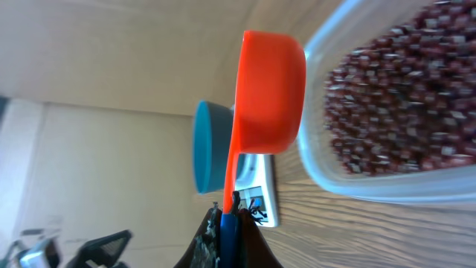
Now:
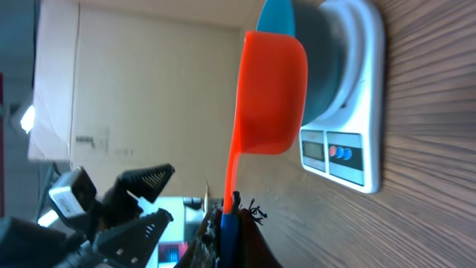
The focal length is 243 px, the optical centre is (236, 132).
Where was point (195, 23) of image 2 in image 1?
[152, 114]
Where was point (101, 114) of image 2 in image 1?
[55, 203]
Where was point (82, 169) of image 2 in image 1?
[51, 239]
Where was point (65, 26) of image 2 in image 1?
[28, 123]
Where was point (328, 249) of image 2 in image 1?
out of view
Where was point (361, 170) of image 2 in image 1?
[265, 210]
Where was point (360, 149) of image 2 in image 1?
[262, 196]
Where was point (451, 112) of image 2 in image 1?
[296, 165]
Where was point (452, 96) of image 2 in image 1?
[295, 156]
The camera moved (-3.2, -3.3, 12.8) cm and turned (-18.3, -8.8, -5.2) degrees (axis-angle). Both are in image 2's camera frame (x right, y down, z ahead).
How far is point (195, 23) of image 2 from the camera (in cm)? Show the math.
Same point in image 1: (152, 114)
Lens distortion: small
With the camera's turn undone = (152, 114) rotated by (18.3, 8.8, 5.2) degrees = (193, 27)
Parallax in y = 27 - 23 = 4 px, too small to triangulate
Depth by eye ≈ 98.5 cm
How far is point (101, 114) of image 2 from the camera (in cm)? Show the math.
Same point in image 1: (55, 203)
Lens distortion: small
With the camera's turn undone = (55, 203) rotated by (18.3, 8.8, 5.2) degrees = (110, 108)
Parallax in x = 110 - 101 = 9 px, too small to triangulate
Depth by eye ≈ 101.7 cm
